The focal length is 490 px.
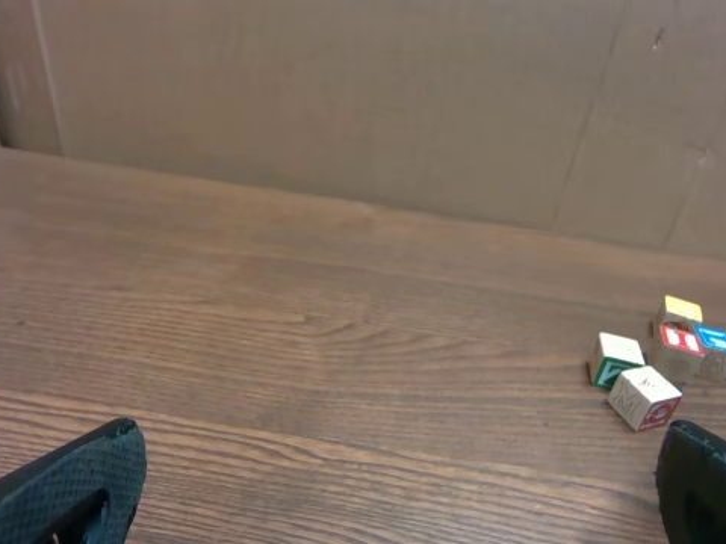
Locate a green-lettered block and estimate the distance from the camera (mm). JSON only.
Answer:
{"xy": [616, 360], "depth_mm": 350}

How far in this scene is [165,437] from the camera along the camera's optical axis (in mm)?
293

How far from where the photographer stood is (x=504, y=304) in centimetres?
45.3

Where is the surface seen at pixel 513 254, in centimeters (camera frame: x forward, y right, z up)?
(54.2, 16.9, 2.0)

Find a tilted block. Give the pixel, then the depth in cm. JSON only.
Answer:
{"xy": [646, 399], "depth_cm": 31.7}

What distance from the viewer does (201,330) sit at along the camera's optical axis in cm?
38.0

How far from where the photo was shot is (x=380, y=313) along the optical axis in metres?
0.421

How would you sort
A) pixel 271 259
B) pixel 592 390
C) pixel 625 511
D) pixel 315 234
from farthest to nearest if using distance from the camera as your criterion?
pixel 315 234 → pixel 271 259 → pixel 592 390 → pixel 625 511

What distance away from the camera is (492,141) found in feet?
1.847

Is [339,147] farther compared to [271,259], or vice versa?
[339,147]

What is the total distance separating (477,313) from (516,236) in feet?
0.610

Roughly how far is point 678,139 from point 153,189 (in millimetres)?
605

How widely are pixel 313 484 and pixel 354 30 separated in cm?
45.7

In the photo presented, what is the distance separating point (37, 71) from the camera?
60.8 centimetres

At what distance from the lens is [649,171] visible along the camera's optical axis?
0.551 m

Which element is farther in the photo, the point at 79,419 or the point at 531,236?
the point at 531,236

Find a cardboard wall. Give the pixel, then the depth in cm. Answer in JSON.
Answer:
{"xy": [360, 105], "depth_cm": 56.7}

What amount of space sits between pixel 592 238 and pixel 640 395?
32.5 cm

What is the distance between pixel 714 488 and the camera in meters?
0.070

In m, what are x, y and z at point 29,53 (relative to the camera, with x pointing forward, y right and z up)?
(0.600, -0.391, 0.258)
